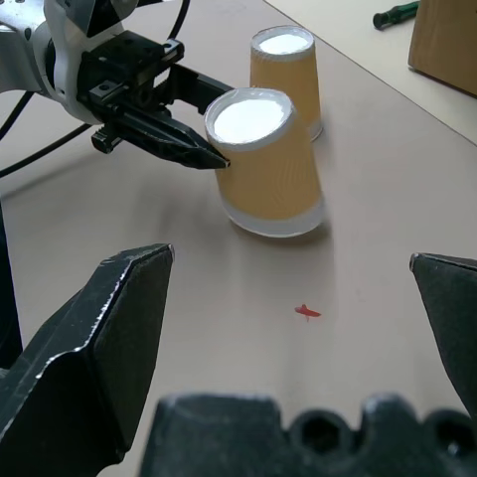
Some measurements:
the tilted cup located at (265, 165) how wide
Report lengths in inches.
2.5 inches
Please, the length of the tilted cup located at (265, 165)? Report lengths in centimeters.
10.1 centimeters
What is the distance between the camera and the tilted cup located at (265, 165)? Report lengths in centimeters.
23.7 centimeters
